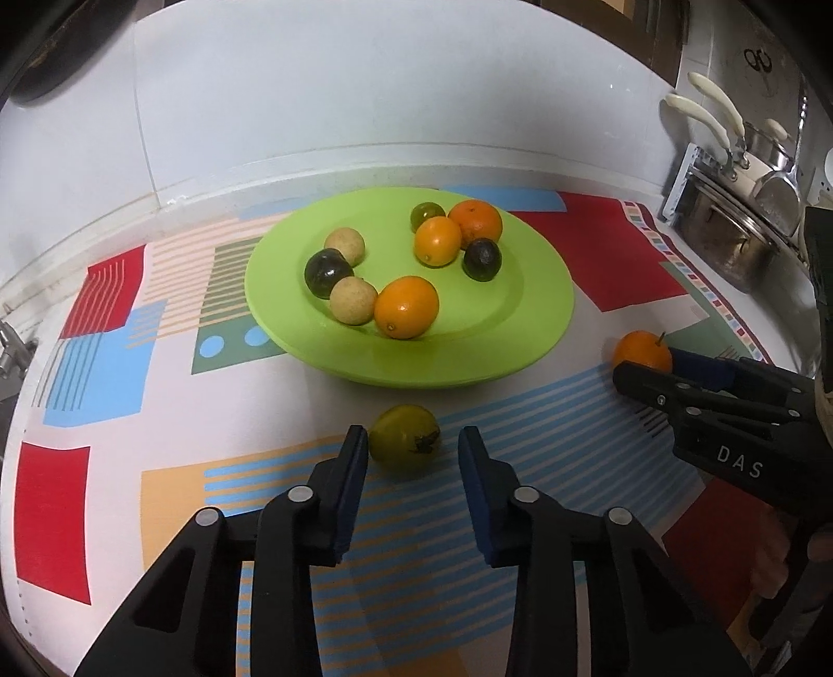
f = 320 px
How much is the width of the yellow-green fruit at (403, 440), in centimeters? 2.6 cm.
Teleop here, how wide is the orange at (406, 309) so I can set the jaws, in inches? 1.3 in.
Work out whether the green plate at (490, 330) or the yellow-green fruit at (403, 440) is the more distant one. The green plate.
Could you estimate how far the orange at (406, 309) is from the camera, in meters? 0.152 m.
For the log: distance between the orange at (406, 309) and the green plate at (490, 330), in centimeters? 5.1 cm.
